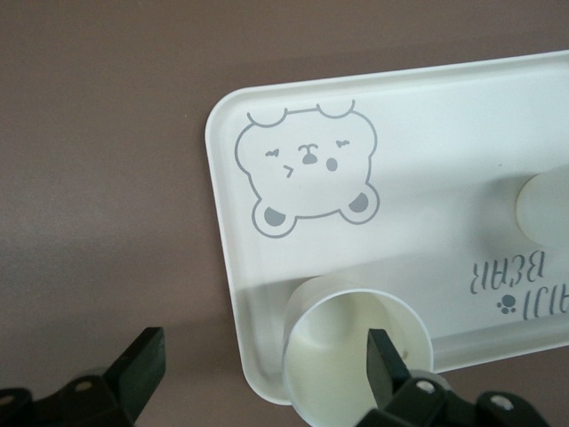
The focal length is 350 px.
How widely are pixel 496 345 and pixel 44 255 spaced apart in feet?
1.11

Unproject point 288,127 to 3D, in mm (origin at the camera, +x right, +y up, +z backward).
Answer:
(1, 63, -243)

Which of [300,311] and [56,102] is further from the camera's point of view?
[56,102]

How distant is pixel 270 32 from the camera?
0.24 meters

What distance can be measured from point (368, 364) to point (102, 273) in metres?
0.19

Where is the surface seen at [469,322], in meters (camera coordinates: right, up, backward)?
(0.141, -0.081, -0.264)

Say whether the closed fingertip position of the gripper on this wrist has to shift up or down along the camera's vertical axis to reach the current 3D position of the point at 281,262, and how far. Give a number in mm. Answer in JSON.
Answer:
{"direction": "up", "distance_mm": 30}

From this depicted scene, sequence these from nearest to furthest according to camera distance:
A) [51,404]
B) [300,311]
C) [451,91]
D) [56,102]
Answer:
[51,404], [300,311], [56,102], [451,91]

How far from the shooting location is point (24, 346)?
232mm

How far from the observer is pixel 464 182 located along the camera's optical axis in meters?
0.26

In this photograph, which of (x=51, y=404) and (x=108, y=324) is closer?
(x=51, y=404)

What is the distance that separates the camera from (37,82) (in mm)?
228

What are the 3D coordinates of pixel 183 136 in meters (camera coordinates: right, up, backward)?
(-0.072, 0.056, -0.239)

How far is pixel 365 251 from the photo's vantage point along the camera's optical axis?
252 millimetres

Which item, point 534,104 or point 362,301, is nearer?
point 362,301

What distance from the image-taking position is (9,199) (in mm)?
228

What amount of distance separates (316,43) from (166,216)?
16.3 cm

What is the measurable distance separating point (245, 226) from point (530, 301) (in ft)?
0.76

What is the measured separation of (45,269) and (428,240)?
0.27 meters

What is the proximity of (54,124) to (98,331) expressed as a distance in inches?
5.65

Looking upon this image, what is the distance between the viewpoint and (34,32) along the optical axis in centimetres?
22.7

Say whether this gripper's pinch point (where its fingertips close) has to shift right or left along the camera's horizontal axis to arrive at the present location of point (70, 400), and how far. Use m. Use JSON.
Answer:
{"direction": "left", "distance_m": 0.053}

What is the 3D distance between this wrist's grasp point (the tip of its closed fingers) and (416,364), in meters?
0.08

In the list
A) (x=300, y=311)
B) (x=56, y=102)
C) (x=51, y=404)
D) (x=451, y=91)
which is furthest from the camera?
(x=451, y=91)

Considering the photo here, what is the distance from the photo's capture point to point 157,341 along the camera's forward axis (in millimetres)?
144

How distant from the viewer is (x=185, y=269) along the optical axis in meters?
0.24

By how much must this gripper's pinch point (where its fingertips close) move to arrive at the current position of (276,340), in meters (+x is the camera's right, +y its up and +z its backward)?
(0.003, -0.026, -0.082)
